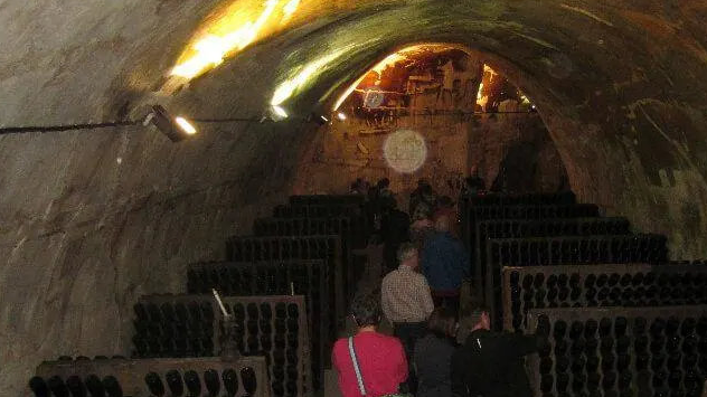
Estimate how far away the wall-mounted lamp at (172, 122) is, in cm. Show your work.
Edges: (148, 108), (193, 136)
Real span ~ 30.3 cm
Span in the image = sqrt((193 - 148)**2 + (136 - 108)**2) = 53 px
Focal length ~ 950 px
Depth = focal length * real span / span in the image = 950 * 30.3 / 53 = 543.1 cm
